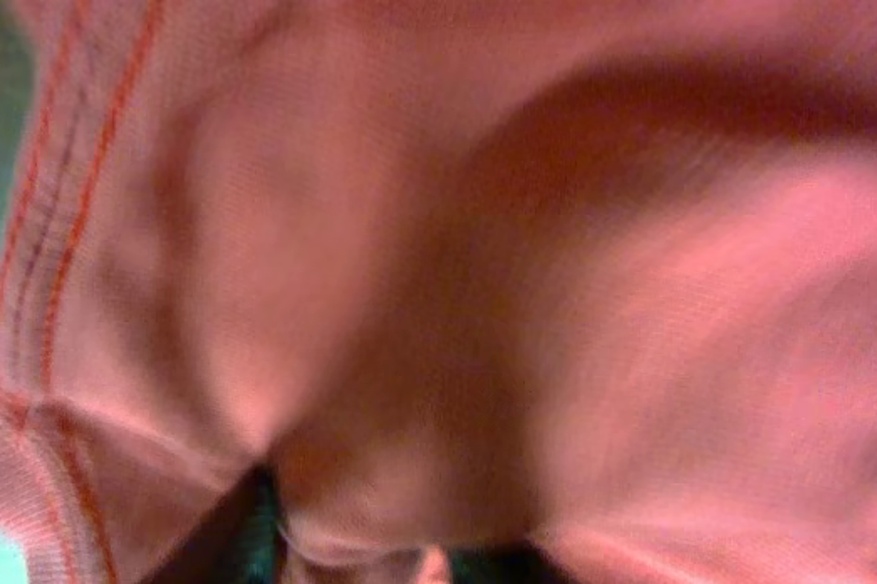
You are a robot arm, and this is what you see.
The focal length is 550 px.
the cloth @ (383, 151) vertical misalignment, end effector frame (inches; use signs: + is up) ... 2.2
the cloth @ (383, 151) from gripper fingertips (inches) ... 2.3
